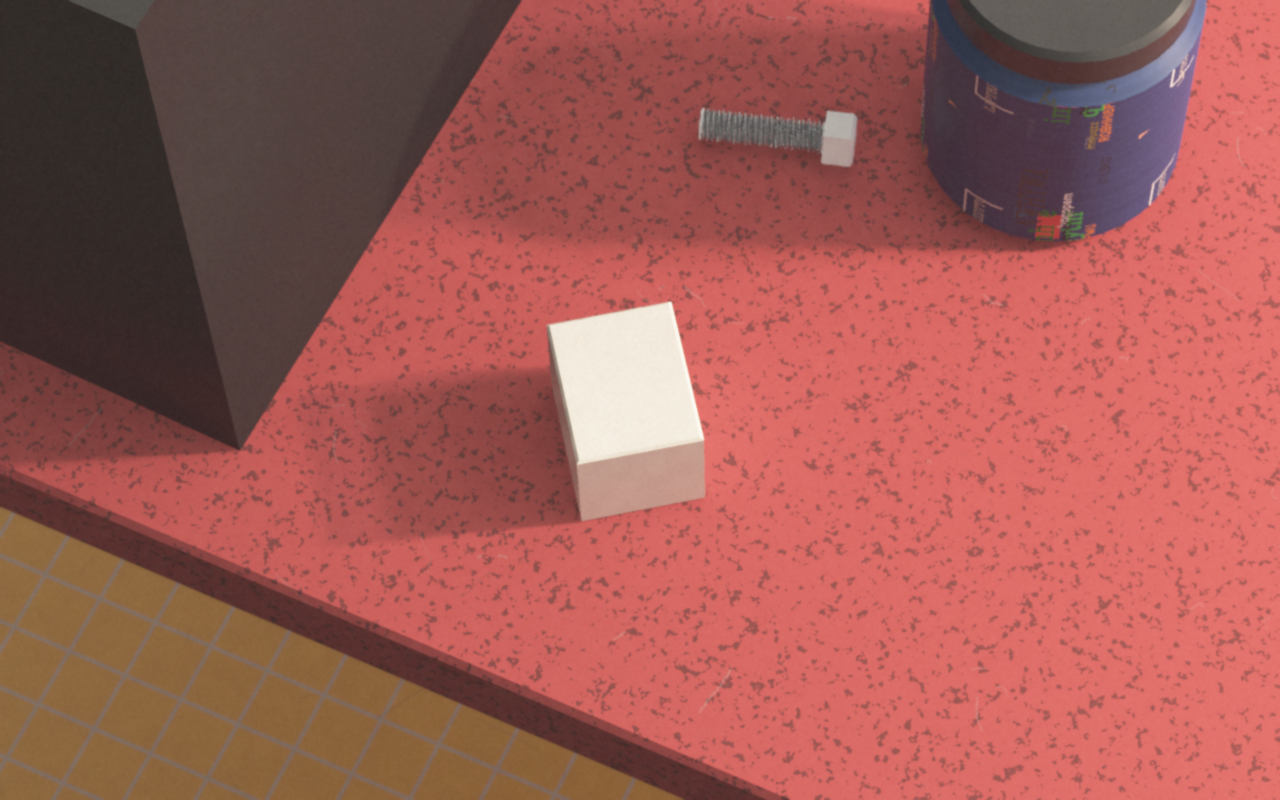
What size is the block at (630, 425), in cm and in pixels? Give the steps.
Actual size ~ 5.7 cm
Edges: (608, 313), (646, 507)
Size in the image = sqrt((646 - 608)**2 + (507 - 313)**2) = 198 px
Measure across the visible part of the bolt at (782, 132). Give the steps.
Actual size ~ 4.7 cm
Edges: (699, 123), (855, 140)
Size in the image = sqrt((855 - 699)**2 + (140 - 123)**2) = 157 px
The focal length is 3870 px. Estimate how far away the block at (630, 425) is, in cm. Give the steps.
Depth = focal length * actual size / size in the image = 3870 * 5.7 / 198 = 111.4 cm
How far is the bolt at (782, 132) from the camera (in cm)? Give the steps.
Depth = focal length * actual size / size in the image = 3870 * 4.7 / 157 = 115.9 cm
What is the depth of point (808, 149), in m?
1.16
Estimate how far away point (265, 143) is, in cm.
103.7
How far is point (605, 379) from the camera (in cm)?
108.6
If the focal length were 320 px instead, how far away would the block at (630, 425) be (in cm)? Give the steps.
Depth = focal length * actual size / size in the image = 320 * 5.7 / 198 = 9.2 cm
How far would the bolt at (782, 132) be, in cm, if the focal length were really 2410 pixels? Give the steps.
Depth = focal length * actual size / size in the image = 2410 * 4.7 / 157 = 72.1 cm
